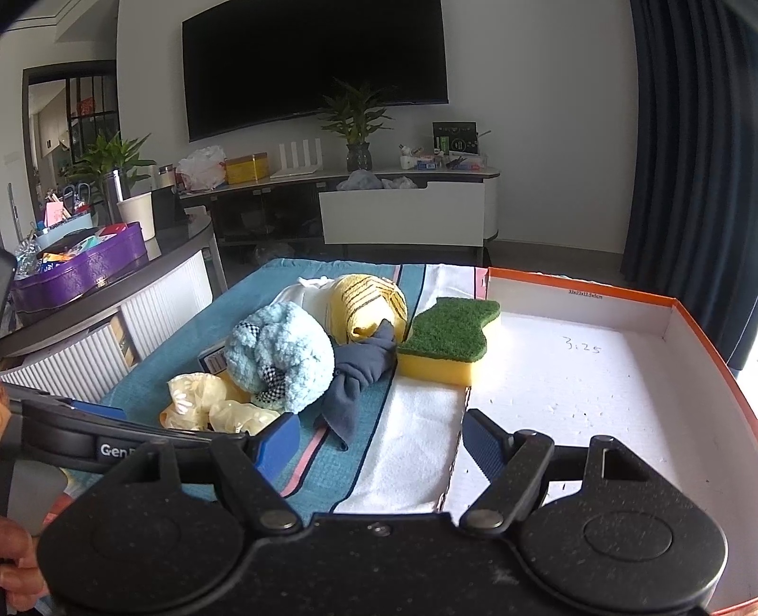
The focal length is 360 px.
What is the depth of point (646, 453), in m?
0.18
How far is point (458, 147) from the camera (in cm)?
132.7
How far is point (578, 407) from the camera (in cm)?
23.1
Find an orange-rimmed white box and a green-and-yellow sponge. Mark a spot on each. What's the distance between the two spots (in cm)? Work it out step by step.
Orange-rimmed white box: at (585, 360), depth ≈ 27.8 cm
Green-and-yellow sponge: at (446, 345), depth ≈ 27.0 cm
Difference in the image plane ≈ 13.3 cm
Depth difference = 27.8 − 27.0 = 0.8 cm
Straight-line distance = √(difference in the image plane² + depth difference²) = √(13.3² + 0.8²) = 13.3 cm
